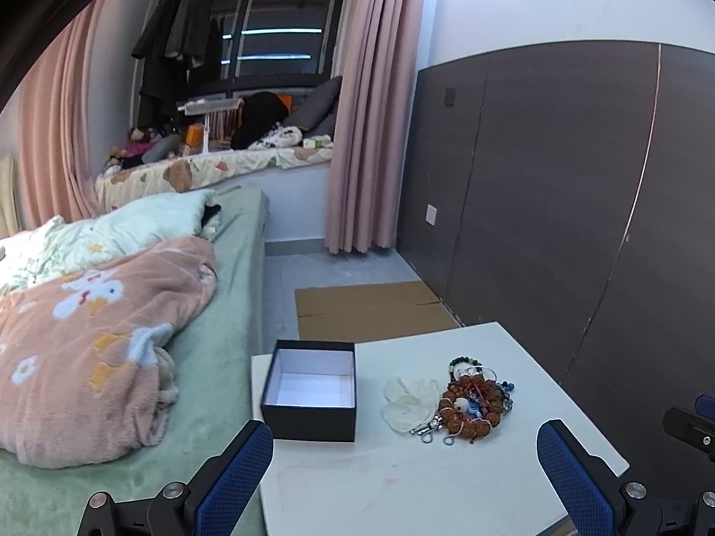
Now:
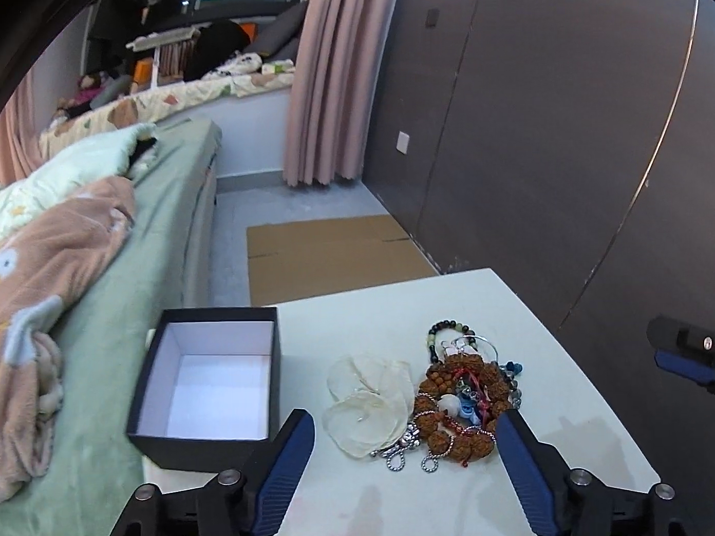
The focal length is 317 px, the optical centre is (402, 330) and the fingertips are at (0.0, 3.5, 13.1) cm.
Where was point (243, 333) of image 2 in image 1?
[329, 358]
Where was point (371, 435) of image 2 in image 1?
[411, 421]
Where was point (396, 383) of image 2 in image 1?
[428, 392]
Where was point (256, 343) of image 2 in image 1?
[337, 366]
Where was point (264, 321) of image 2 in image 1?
[346, 351]
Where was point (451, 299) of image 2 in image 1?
[465, 343]
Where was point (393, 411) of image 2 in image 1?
[426, 407]
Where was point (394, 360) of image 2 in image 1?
[427, 379]
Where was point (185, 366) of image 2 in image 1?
[284, 379]
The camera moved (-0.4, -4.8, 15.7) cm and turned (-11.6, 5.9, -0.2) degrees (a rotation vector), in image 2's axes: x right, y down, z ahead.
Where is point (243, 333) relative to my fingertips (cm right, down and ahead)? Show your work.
Same point in image 1: (329, 358)
Lens distortion: too large to triangulate
Depth: about 24.3 cm
Right of the camera: about -13.5 cm
Down from the camera: about 0.2 cm
Offset = (right, down, depth) - fingertips = (-13.5, 0.2, 24.3) - (0.0, 3.5, 13.1) = (-13.5, -3.3, 11.2) cm
Would closing now pinch that exact spot? no
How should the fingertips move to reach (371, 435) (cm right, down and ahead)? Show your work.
Same point in image 1: (411, 421)
Lens distortion: small
Without the rotation = (411, 421) rotated by (11.6, -5.9, 0.2) degrees = (378, 355)
Shift in y = 355 - 435 = -80 px
Pixels from centre = 355 - 330 = 25 px
Depth = (focal length * move down - pixels from centre * move ahead) / shift = (317 * (-4.8) - 25 * 15.7) / (-80) = (-1521.6 - 392.5) / (-80) = -1914.1 / (-80) = 23.9 cm
Right of the camera: about -2.5 cm
Down from the camera: about 8.3 cm
Offset = (right, down, depth) - fingertips = (-2.5, 8.3, 23.9) - (0.0, 3.5, 13.1) = (-2.5, 4.8, 10.8) cm
Would closing now pinch that exact spot? no
